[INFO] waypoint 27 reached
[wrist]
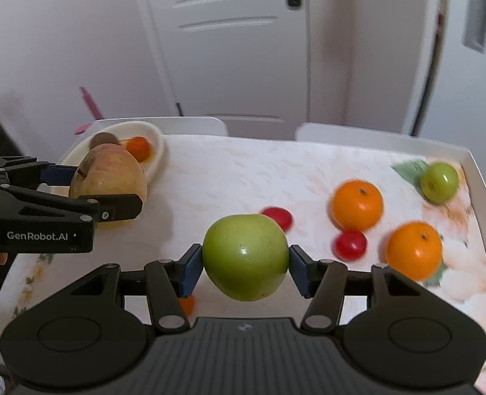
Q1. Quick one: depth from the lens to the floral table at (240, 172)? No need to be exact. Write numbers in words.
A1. Three hundred twenty-eight millimetres.

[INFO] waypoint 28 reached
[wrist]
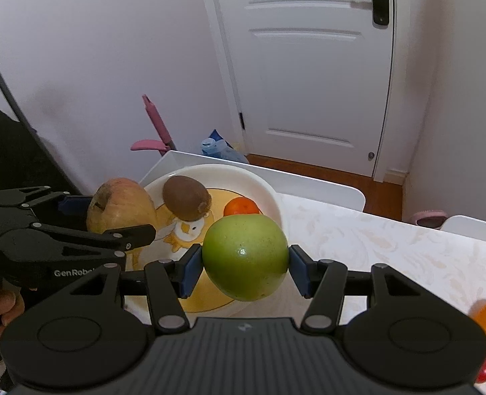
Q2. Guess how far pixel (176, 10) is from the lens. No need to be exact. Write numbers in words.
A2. Seven hundred seventy-eight millimetres.

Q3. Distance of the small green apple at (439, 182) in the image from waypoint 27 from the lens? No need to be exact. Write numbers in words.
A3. Two hundred twenty-nine millimetres.

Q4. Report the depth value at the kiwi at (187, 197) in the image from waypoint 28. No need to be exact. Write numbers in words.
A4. Two hundred eighty-three millimetres.

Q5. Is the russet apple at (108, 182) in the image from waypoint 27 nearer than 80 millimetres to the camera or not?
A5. No.

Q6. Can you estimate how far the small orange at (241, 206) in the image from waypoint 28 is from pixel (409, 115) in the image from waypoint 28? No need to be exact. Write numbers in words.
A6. One thousand fifty-seven millimetres.

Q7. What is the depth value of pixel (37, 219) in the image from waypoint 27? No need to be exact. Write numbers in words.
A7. Eighty-nine millimetres.

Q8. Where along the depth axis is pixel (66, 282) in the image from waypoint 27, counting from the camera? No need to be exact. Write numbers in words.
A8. Two hundred forty-four millimetres.

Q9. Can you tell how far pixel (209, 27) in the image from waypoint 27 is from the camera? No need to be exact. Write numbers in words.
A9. Nine hundred ninety millimetres.

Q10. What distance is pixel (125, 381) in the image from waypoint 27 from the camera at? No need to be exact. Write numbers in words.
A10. Thirty-five millimetres.

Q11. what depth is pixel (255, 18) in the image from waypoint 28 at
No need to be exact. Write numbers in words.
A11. Eight hundred ninety-five millimetres.

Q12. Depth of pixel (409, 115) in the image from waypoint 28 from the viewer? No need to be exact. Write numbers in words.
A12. Nine hundred one millimetres.

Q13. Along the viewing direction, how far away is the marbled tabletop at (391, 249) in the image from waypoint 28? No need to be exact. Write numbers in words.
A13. Two hundred thirty-four millimetres.

